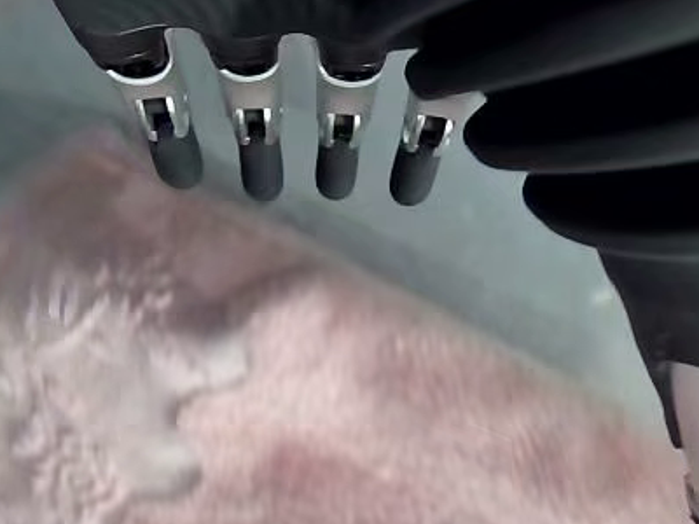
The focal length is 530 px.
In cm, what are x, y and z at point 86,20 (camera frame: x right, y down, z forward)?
(-4.2, -3.8, 8.3)

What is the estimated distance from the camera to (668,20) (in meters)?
0.054

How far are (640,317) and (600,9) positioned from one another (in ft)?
0.167

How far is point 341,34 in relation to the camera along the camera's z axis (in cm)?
7.7

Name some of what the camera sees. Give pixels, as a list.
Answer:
- towel (306, 510)

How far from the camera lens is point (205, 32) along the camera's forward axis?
0.084 m

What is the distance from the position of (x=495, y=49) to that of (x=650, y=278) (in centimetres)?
3.9

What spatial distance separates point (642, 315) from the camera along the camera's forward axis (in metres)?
0.087

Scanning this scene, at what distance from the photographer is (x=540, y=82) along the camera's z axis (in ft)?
0.234

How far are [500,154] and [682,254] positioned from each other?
2.5cm

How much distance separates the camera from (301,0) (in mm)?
76

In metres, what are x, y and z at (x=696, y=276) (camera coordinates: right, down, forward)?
(0.045, 0.002, 0.073)

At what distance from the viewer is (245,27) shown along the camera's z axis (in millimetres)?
83

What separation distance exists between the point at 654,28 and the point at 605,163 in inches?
0.63

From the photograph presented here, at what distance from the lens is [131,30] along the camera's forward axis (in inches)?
3.35
